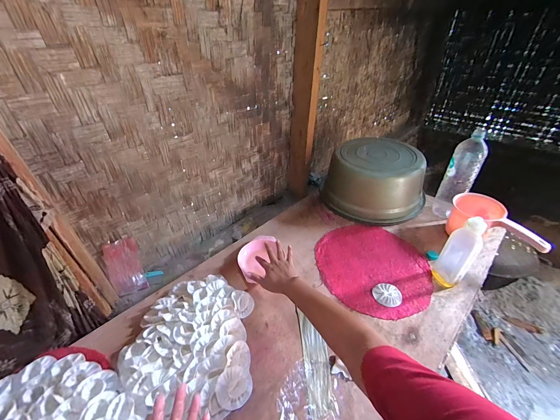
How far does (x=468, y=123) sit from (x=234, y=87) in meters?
1.790

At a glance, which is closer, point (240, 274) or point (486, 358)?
point (240, 274)

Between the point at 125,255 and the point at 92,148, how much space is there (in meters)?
0.341

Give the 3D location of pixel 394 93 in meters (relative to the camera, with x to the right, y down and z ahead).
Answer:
(0.712, -0.726, 1.564)

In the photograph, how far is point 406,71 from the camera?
1.595 meters

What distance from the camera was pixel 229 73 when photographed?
2.543 ft

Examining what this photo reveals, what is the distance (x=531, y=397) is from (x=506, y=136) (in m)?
1.509

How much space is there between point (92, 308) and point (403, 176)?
1015 millimetres

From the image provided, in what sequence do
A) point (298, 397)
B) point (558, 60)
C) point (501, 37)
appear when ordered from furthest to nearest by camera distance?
point (501, 37) > point (558, 60) > point (298, 397)

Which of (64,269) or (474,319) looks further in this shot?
(474,319)

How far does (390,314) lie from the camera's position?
0.658m

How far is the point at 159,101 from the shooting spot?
673 millimetres

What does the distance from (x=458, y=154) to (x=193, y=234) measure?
98.5 cm

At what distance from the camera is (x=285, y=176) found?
47.04 inches

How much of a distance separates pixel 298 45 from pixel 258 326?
0.901 metres

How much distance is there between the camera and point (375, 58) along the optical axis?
127.1 cm

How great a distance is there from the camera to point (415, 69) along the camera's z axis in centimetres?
168.9

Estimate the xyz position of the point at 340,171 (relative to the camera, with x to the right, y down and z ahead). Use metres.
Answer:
(0.234, -0.150, 0.976)

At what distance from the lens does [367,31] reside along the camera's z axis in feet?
3.651

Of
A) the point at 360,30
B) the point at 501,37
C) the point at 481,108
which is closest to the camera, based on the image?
the point at 360,30

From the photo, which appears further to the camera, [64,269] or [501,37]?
[501,37]

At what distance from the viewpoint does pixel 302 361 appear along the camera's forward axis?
57.0 centimetres

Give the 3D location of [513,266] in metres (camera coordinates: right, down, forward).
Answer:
(1.338, 0.325, 1.445)
